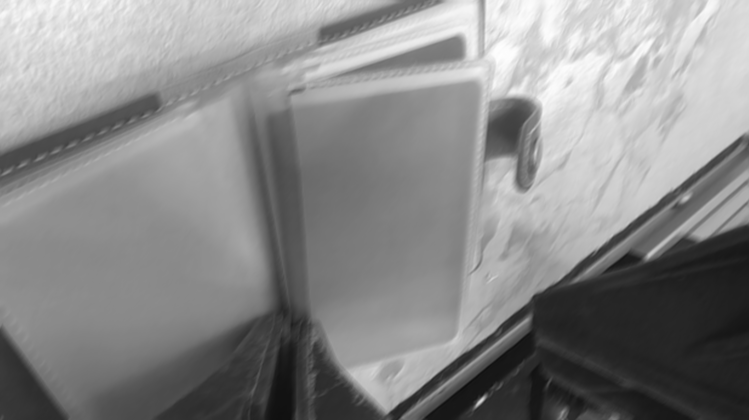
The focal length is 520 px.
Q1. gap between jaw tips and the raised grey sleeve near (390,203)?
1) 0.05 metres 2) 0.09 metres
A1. 1

